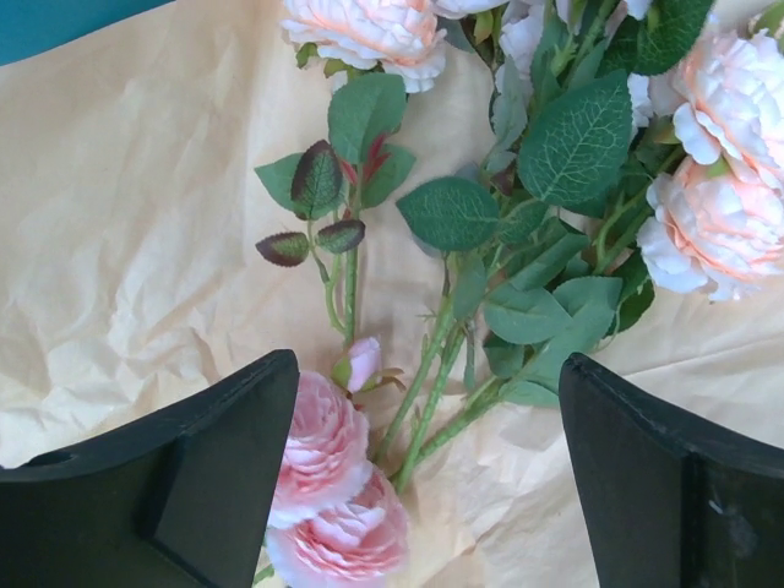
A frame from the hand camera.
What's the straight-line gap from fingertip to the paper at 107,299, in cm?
21.5
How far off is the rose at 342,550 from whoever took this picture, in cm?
25.4
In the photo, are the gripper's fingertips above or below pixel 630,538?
above
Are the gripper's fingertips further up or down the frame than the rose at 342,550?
up
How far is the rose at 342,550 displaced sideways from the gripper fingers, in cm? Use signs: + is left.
4.2
